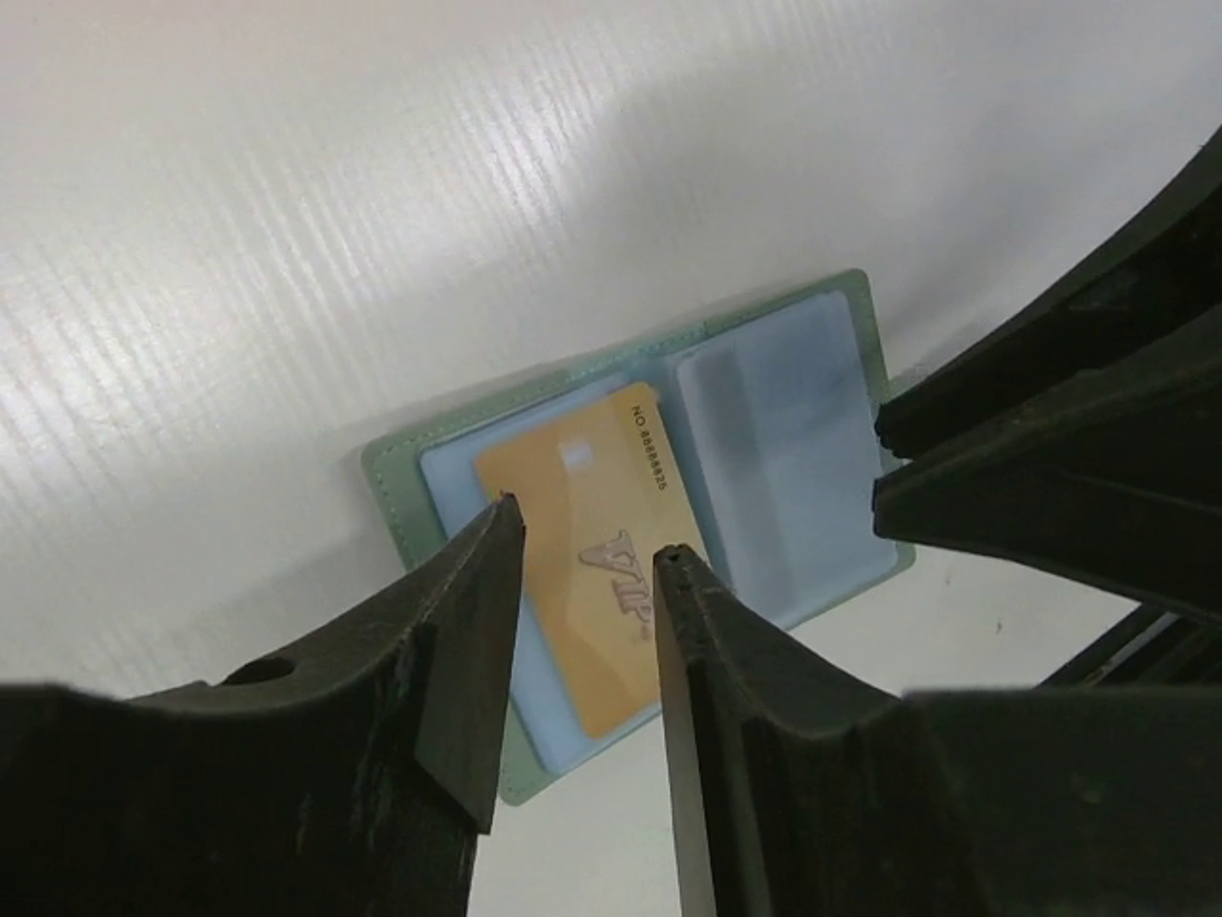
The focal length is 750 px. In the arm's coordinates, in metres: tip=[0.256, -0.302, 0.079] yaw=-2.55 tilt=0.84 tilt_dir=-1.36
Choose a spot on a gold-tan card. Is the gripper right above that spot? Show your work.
Gold-tan card: pixel (592, 476)
Going straight down, the gripper lands at: (521, 521)
Error right in the image ≈ 0.020 m
Error up in the image ≈ 0.010 m
Image right, in the arm's axes = (cos(yaw), sin(yaw)) = (cos(-2.55), sin(-2.55)) = (-0.830, -0.558)
Image up, in the arm's axes = (-sin(yaw), cos(yaw)) = (0.558, -0.830)
Move = error right × image right + error up × image up = 0.020 × (-0.830, -0.558) + 0.010 × (0.558, -0.830) = (-0.011, -0.019) m
Goal = tip + move = (0.256, -0.302) + (-0.011, -0.019) = (0.245, -0.321) m
Length of the move = √((-0.011)² + (-0.019)²) = 0.022 m
Lined up (within 0.02 m)? 0.022 ≥ 0.02, so no
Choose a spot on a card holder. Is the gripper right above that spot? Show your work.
Card holder: pixel (770, 390)
Going straight down, the gripper lands at: (521, 521)
Error right in the image ≈ 0.077 m
Error up in the image ≈ 0.034 m
Image right, in the arm's axes = (cos(yaw), sin(yaw)) = (cos(-2.55), sin(-2.55)) = (-0.830, -0.558)
Image up, in the arm's axes = (-sin(yaw), cos(yaw)) = (0.558, -0.830)
Move = error right × image right + error up × image up = 0.077 × (-0.830, -0.558) + 0.034 × (0.558, -0.830) = (-0.045, -0.071) m
Goal = tip + move = (0.256, -0.302) + (-0.045, -0.071) = (0.211, -0.373) m
Length of the move = √((-0.045)² + (-0.071)²) = 0.084 m
Lined up (within 0.02 m)? 0.084 ≥ 0.02, so no
